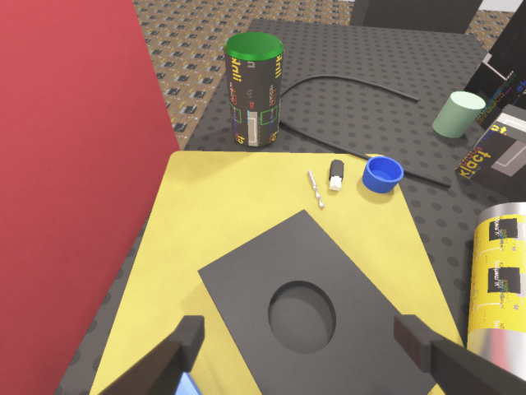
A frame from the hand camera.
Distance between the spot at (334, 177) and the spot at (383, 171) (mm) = 69
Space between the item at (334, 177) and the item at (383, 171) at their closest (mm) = 23
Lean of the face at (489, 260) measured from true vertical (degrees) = 19
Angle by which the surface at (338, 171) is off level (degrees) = 1
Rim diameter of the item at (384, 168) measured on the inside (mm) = 37
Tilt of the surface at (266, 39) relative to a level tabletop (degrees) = 0
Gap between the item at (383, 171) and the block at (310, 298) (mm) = 96
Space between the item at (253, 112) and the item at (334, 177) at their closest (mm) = 86
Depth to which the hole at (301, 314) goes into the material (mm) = 13
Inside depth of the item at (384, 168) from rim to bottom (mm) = 20
